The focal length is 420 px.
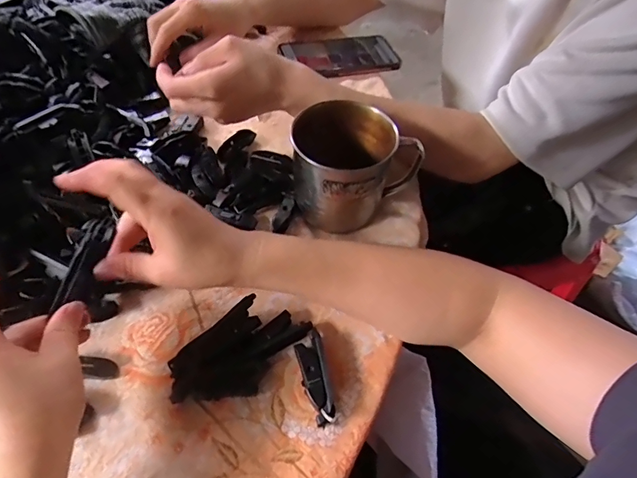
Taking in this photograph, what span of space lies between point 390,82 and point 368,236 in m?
1.310

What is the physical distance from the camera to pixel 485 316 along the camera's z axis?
0.337 metres

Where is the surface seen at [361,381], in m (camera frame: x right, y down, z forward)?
(0.035, 0.115, 0.336)

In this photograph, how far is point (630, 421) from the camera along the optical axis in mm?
256

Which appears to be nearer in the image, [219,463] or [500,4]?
[219,463]

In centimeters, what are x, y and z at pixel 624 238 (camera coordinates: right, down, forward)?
(91.0, -0.2, 126.3)

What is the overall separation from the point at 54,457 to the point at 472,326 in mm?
300

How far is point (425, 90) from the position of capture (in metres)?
1.475

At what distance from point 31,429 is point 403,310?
25.8 centimetres

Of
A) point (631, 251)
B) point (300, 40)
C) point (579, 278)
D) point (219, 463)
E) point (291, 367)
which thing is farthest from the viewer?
point (631, 251)

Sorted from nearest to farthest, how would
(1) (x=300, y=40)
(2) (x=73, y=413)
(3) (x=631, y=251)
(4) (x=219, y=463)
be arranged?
1. (2) (x=73, y=413)
2. (4) (x=219, y=463)
3. (1) (x=300, y=40)
4. (3) (x=631, y=251)

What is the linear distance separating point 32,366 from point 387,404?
43.7 cm

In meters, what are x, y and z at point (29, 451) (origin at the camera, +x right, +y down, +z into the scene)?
(-0.153, 0.113, 0.218)

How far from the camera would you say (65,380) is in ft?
0.801

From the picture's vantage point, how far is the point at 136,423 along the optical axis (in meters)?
0.308

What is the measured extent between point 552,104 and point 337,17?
0.319m

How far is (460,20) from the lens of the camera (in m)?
0.566

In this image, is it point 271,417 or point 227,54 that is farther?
point 227,54

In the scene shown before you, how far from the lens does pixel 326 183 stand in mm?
362

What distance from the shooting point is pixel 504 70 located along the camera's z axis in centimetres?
52.8

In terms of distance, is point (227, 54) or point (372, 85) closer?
point (227, 54)

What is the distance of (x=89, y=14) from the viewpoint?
0.457m

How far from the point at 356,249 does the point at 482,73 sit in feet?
1.249
